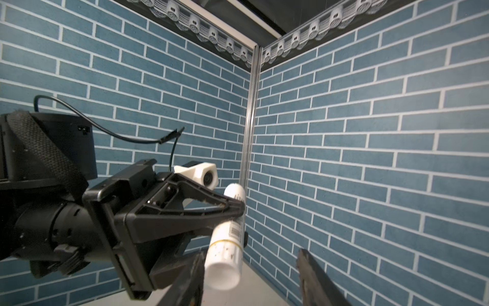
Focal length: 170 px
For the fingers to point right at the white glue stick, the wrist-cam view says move down.
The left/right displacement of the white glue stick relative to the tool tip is 0.014m to the left.
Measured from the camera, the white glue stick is 0.105m away.
